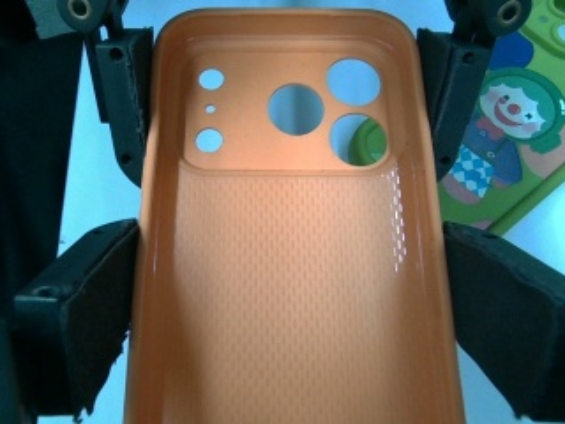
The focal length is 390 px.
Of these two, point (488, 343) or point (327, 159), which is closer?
point (488, 343)

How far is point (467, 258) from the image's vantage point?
0.079 metres

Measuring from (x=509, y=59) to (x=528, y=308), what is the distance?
17.1cm

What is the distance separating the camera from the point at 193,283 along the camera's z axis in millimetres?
86

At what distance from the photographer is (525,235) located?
0.177 m

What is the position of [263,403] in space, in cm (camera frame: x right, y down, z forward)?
(-0.4, 4.0, 7.9)

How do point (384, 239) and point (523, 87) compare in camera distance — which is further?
point (523, 87)

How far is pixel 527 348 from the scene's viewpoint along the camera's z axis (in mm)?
63

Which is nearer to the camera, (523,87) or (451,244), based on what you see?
(451,244)

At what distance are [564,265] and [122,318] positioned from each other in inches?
7.12

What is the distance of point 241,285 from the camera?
0.086 meters

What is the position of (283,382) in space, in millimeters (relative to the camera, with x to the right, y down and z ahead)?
(0, 36, 81)

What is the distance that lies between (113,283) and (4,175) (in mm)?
229

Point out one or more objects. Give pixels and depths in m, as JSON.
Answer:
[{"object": "green phone case", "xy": [546, 113], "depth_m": 0.184}]

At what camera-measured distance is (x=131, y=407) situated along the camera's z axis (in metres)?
0.072

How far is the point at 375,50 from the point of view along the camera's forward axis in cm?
10.6

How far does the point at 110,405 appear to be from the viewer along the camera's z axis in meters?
0.145

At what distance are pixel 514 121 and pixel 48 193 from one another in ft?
0.869
